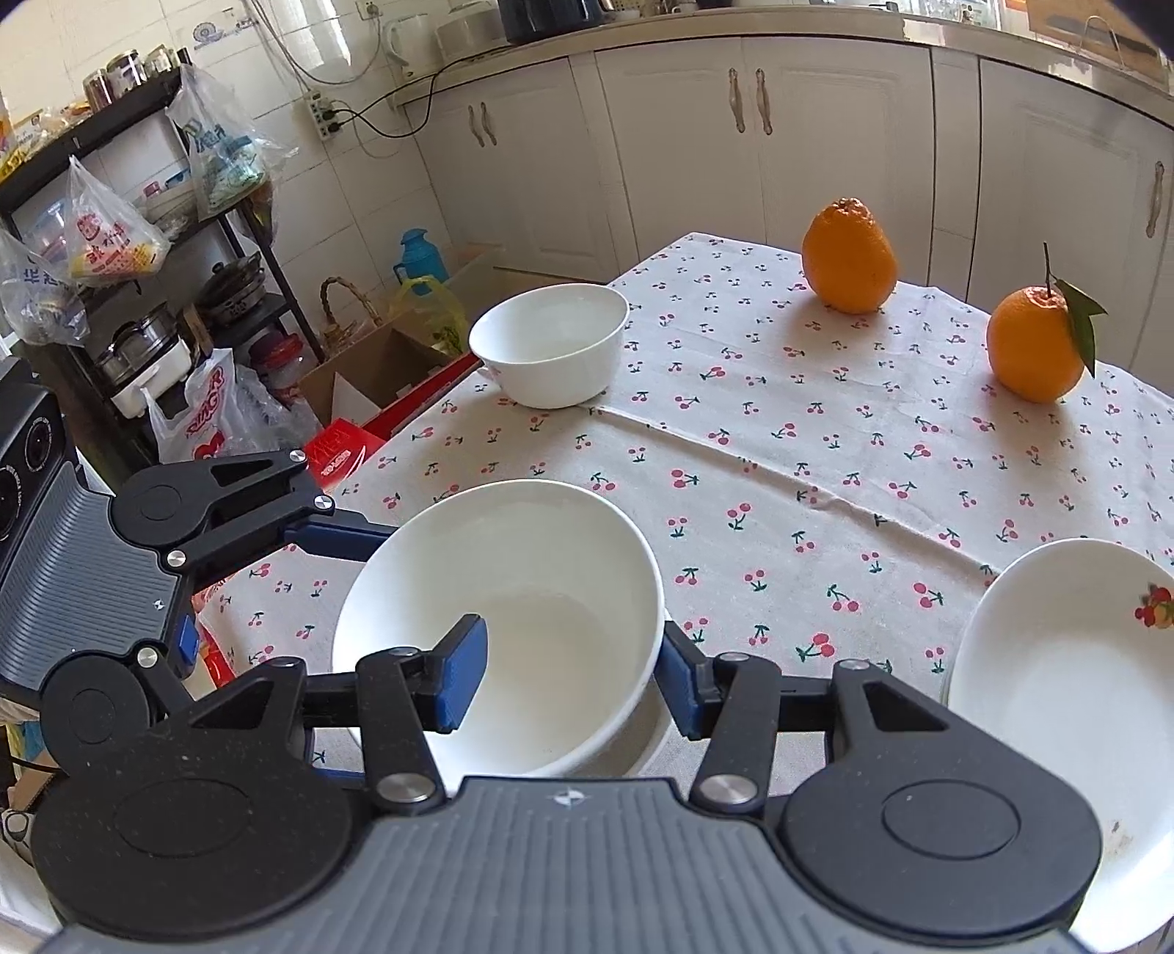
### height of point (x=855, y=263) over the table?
It's 0.051 meters up.

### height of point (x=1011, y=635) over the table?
Its height is 0.018 meters.

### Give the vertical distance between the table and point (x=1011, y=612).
Its height is 0.029 meters.

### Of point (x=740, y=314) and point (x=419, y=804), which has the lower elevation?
Point (x=740, y=314) is lower.

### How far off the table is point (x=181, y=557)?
It's 0.133 meters up.

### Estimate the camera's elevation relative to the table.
It's 0.227 meters up.

